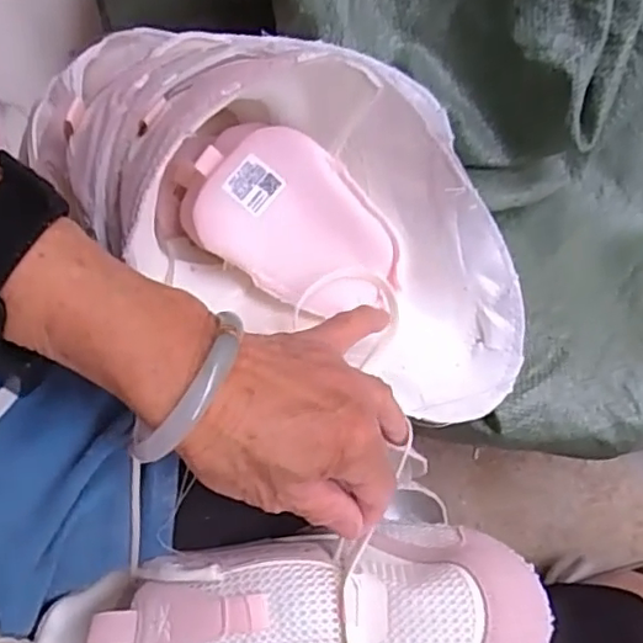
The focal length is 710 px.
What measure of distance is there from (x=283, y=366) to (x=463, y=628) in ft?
0.476

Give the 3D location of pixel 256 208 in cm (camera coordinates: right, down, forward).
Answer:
(-3.6, -6.1, 39.2)

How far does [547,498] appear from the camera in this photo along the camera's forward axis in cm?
70.3

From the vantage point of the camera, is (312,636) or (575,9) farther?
(575,9)

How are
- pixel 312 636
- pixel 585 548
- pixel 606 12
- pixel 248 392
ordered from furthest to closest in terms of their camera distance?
pixel 585 548 → pixel 606 12 → pixel 312 636 → pixel 248 392

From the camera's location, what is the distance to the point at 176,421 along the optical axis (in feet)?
0.819

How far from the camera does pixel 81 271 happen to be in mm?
239

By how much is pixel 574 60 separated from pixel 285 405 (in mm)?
412

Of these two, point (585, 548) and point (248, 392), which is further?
point (585, 548)

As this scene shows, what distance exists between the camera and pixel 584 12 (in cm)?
54.4

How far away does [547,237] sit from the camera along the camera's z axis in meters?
0.631

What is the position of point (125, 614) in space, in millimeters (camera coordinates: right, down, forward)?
(-92, 136, 318)

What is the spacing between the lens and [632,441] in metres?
0.552

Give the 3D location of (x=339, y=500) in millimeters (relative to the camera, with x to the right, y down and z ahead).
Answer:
(7, 77, 301)

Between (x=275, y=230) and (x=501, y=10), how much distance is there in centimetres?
30.5

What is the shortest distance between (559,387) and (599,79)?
23.8 cm

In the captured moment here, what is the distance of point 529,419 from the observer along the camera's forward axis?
1.760 feet

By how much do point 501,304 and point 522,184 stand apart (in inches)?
10.32

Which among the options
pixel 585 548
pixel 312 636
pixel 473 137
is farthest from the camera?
pixel 585 548

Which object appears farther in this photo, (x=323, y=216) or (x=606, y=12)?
(x=606, y=12)

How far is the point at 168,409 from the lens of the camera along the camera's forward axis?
25.0cm

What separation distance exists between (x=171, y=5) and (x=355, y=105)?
321mm

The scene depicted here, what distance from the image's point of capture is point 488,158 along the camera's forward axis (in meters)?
0.631
